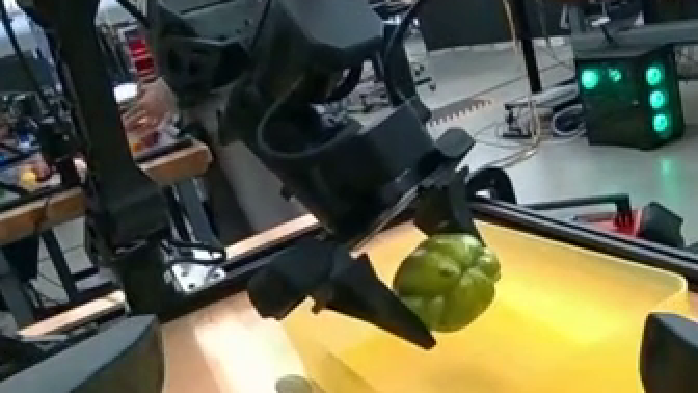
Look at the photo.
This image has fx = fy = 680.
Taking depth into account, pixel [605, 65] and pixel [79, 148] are 357.8 cm apart.
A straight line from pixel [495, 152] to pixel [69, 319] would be 372.3 cm long.
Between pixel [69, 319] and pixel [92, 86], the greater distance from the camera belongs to pixel [69, 319].
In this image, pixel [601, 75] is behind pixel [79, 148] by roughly 314.1 cm.
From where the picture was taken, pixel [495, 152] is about 429.6 cm away.
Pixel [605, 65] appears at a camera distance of 376.6 cm.
